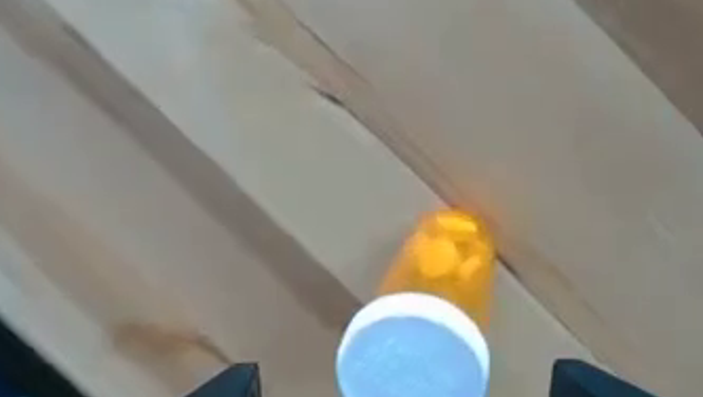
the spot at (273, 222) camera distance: 18.4 cm
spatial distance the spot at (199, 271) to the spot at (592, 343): 10.8 cm
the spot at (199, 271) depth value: 19.4 cm
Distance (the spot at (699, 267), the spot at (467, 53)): 7.4 cm
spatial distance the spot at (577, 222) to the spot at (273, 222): 7.8 cm
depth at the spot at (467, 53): 15.9 cm
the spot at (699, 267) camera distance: 16.1 cm
